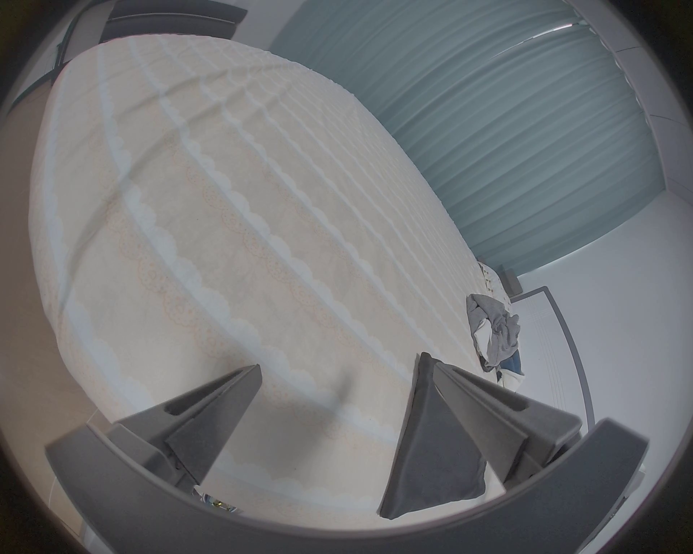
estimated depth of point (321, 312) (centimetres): 17
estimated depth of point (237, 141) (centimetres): 17
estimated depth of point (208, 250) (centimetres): 12
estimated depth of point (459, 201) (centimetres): 130
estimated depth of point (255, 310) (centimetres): 13
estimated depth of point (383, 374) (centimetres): 19
